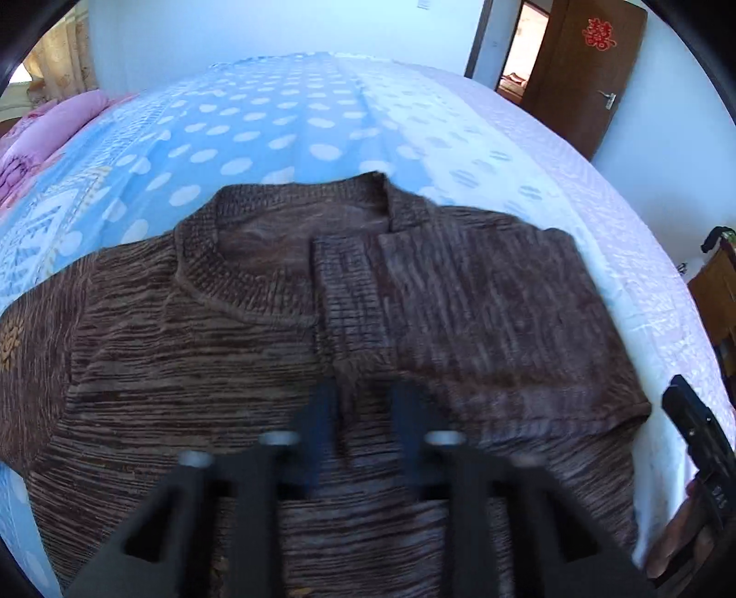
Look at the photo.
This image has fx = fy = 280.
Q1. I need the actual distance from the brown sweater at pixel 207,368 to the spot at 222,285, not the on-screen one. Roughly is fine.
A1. 0.05 m

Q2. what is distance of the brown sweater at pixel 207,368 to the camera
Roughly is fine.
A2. 0.12 m

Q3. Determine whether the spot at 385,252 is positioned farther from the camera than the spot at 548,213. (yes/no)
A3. no

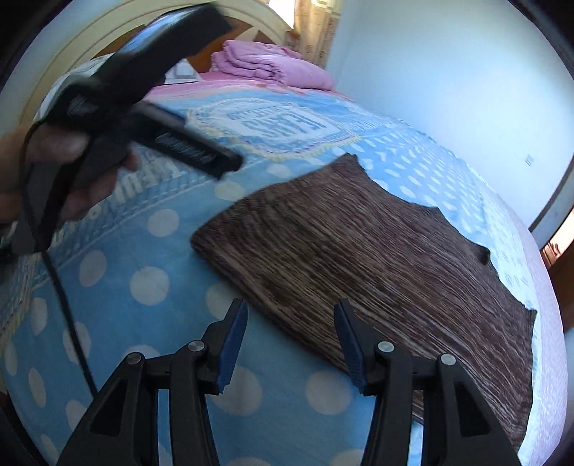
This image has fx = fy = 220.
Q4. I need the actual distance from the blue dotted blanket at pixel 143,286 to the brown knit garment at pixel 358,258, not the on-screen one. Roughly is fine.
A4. 0.16 m

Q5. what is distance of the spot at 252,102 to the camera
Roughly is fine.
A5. 0.44 m

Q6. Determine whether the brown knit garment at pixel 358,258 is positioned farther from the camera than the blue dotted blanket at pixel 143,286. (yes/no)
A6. yes

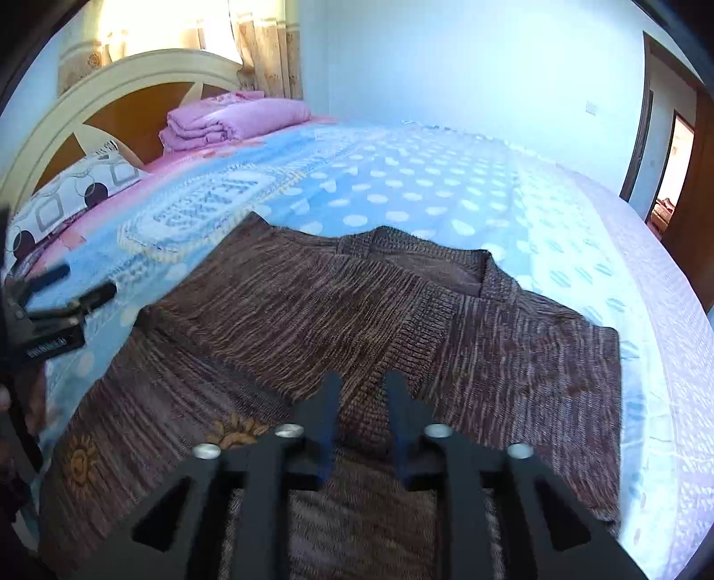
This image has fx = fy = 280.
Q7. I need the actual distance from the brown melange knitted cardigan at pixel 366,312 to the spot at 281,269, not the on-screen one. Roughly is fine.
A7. 0.10 m

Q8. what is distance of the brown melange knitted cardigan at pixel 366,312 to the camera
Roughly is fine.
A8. 0.21 m

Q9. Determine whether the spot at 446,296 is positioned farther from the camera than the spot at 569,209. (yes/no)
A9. no

